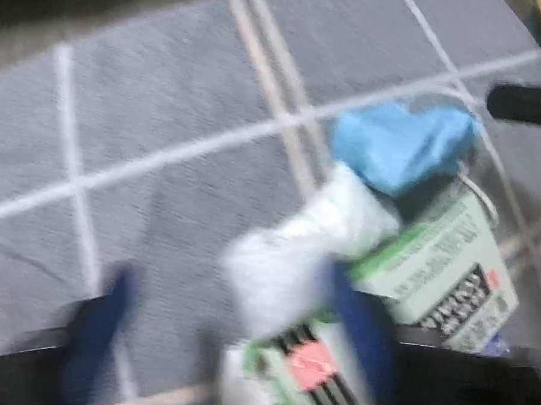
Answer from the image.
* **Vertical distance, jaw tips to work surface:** 1.7 inches
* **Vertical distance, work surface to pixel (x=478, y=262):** 1.2 inches
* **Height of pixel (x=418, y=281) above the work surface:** 1.4 inches
